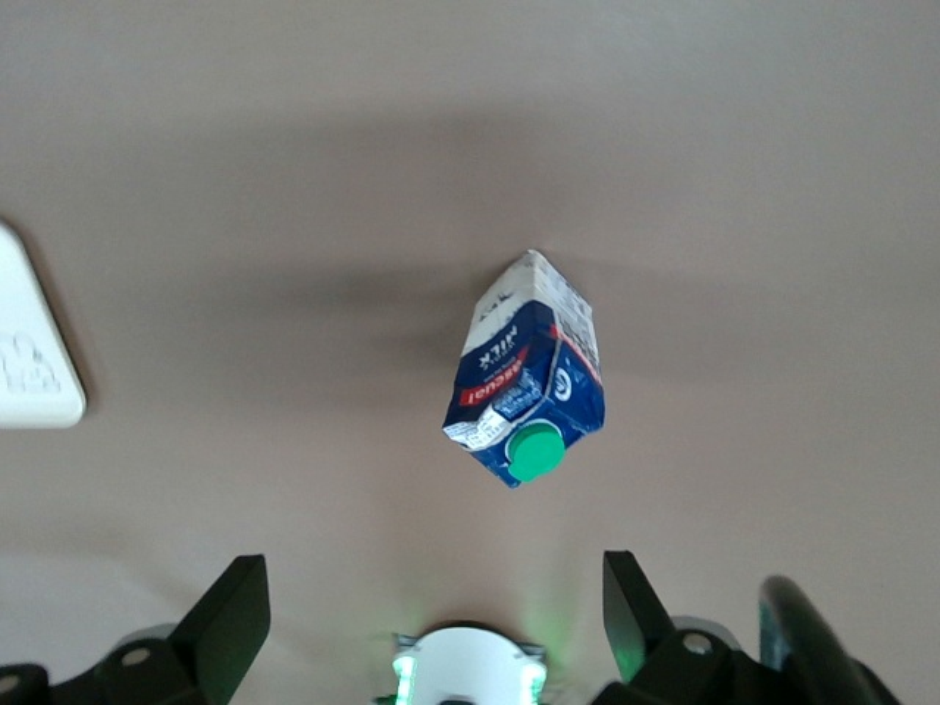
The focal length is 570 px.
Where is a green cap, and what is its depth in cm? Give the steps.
Position in the image: (536, 448)
Opposite edges: (511, 463), (560, 436)
Span in pixels = sqrt((560 - 511)^2 + (463 - 436)^2) = 56 px
Physical span: about 3.2 cm
Depth = focal length * physical span / span in pixels = 570 * 3.2 / 56 = 32.6 cm
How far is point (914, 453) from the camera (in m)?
0.526
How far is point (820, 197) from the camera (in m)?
0.433
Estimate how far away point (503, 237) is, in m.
0.474
